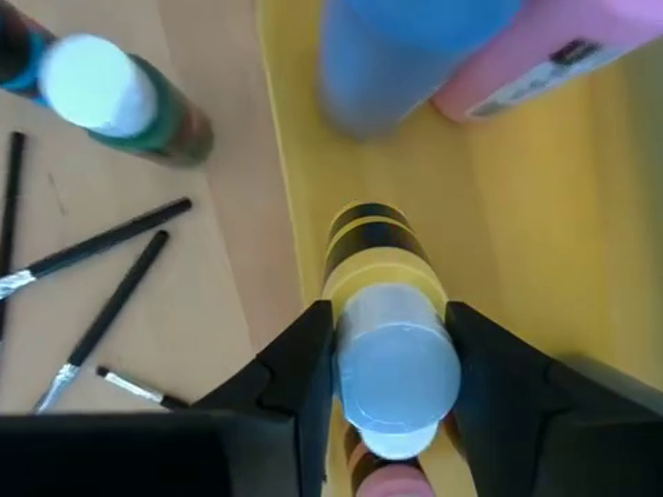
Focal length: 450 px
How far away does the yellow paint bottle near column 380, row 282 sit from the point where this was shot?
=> The yellow paint bottle near column 380, row 282 sits about 10.9 cm away.
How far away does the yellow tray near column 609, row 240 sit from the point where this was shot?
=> The yellow tray near column 609, row 240 sits about 25.0 cm away.
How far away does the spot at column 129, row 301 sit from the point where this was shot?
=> The spot at column 129, row 301 sits about 23.9 cm away.
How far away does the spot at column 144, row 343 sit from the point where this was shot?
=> The spot at column 144, row 343 sits about 24.1 cm away.
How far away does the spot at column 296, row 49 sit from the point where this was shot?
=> The spot at column 296, row 49 sits about 23.4 cm away.
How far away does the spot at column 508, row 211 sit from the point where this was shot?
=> The spot at column 508, row 211 sits about 24.6 cm away.
